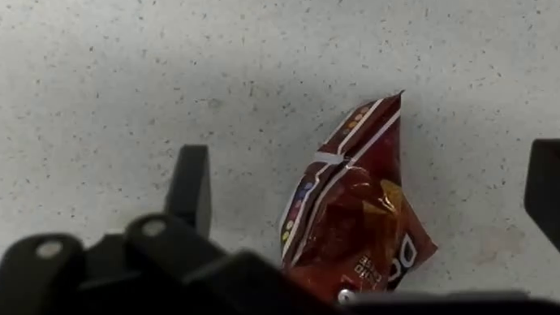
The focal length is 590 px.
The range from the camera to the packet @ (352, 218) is 33 cm.
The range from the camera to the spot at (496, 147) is 42 cm.
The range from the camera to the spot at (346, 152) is 35 cm.
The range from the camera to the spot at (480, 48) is 38 cm.
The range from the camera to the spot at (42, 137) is 36 cm.
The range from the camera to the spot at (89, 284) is 11 cm.
